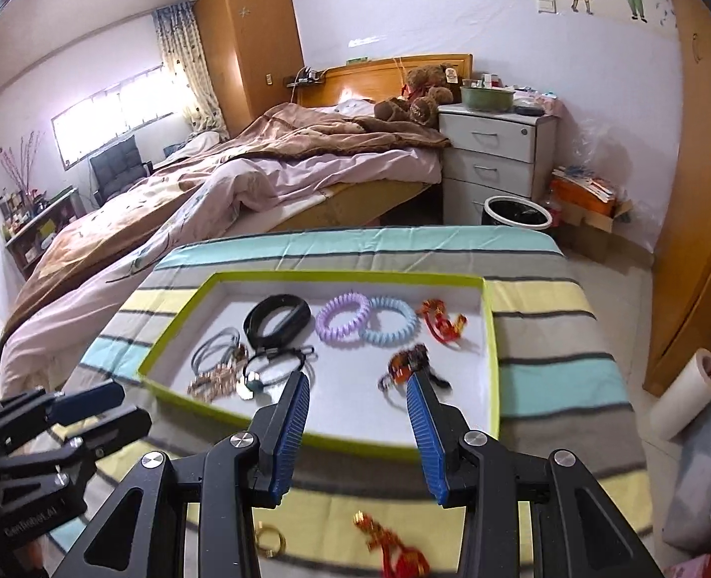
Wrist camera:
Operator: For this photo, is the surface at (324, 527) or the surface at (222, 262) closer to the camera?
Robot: surface at (324, 527)
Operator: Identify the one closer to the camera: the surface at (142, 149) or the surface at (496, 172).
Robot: surface at (496, 172)
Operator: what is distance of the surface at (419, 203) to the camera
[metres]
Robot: 1.409
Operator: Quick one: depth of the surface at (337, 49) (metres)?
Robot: 1.724
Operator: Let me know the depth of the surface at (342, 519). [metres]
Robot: 0.143
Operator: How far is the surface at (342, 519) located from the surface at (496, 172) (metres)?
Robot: 1.168
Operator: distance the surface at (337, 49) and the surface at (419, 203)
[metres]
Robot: 1.435
